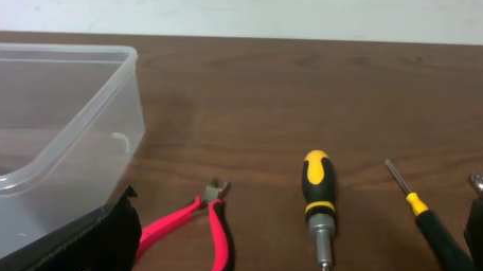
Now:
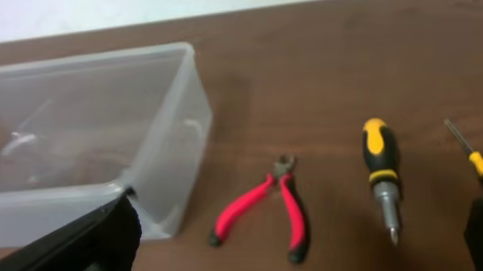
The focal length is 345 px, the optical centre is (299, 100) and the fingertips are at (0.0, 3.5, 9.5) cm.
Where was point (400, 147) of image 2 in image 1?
[340, 181]
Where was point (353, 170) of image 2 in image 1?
[289, 201]
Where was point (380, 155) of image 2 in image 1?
[320, 186]
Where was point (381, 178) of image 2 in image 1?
[319, 209]
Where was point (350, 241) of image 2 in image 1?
out of view
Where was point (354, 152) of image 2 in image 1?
[291, 184]
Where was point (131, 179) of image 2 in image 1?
[29, 178]
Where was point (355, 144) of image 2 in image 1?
[293, 175]
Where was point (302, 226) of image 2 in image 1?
[226, 255]
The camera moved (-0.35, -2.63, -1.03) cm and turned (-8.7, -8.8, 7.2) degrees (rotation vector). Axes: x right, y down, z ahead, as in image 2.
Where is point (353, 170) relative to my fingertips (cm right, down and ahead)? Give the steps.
Same point in image 1: (289, 201)
Lens distortion: small
With the camera's turn undone = (289, 201) rotated by (8.7, 8.8, -7.2) degrees = (351, 144)
Shift in y = 144 - 170 = -26 px
Pixels from centre = 144 - 100 = 44 px
Depth = (focal length * move down - pixels from centre * move ahead) / shift = (345 * (-2.63) - 44 * (-1.03)) / (-26) = (-907.35 - (-45.32)) / (-26) = -862.03 / (-26) = 33.2 cm
Right of the camera ≈ 5.2 cm
Down from the camera ≈ 6.9 cm
From the fingertips = (right, down, depth) - fingertips = (5.2, 6.9, 33.2) - (0.0, 3.5, 9.5) = (5.2, 3.4, 23.7) cm
Between the fingers? no
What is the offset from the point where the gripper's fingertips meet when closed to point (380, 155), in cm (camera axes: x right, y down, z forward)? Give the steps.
Same point in image 1: (320, 186)
Lens distortion: small
With the camera's turn undone = (320, 186) rotated by (8.7, 8.8, -7.2) degrees = (380, 127)
Shift in y = 127 - 155 = -28 px
Pixels from centre = 127 - 100 = 27 px
Depth = (focal length * move down - pixels from centre * move ahead) / shift = (345 * (-2.63) - 27 * (-1.03)) / (-28) = (-907.35 - (-27.81)) / (-28) = -879.54 / (-28) = 31.4 cm
Right of the camera = (x - centre x) * depth / focal length = (380 - 299) * 31.4 / 345 = 7.4 cm
Down from the camera = (y - centre y) * depth / focal length = (155 - 100) * 31.4 / 345 = 5.0 cm
From the fingertips = (right, down, depth) - fingertips = (7.4, 5.0, 31.4) - (0.0, 3.5, 9.5) = (7.4, 1.5, 21.9) cm
Between the fingers? no
